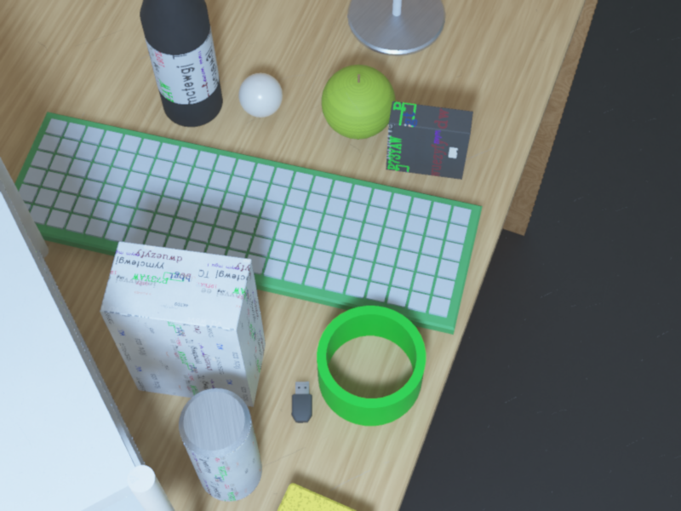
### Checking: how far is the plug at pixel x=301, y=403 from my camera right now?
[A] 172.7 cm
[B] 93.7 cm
B

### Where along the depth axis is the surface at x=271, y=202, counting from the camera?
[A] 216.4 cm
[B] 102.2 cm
B

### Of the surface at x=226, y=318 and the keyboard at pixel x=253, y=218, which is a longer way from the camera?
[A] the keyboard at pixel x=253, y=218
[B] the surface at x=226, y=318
A

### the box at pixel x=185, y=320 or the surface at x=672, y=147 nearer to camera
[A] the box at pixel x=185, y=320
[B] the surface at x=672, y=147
A

